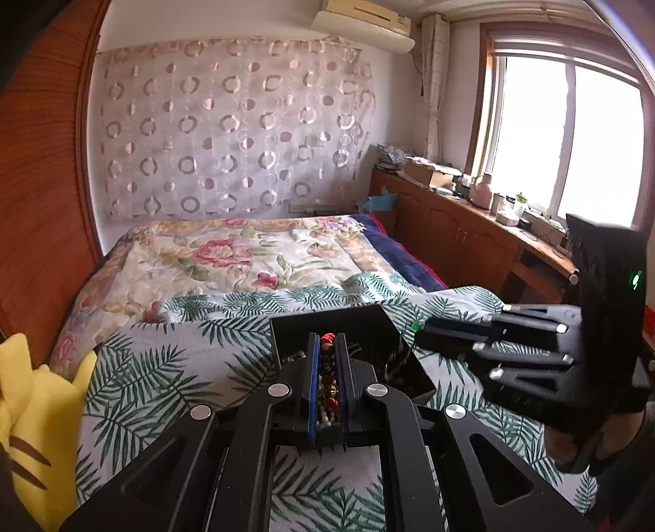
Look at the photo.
depth at the point at (400, 161)	75 in.
the point at (524, 369) distance from viewpoint	4 in.
the point at (335, 115) distance to camera	68 in.
the point at (355, 390) camera range	3 in.
d_depth(the point at (351, 77), the point at (150, 230))	21 in.
estimated 3D distance, the point at (166, 399) to the point at (351, 77)	90 in.
the point at (166, 399) camera depth	8 in.
the point at (150, 230) distance from the point at (335, 115)	63 in.
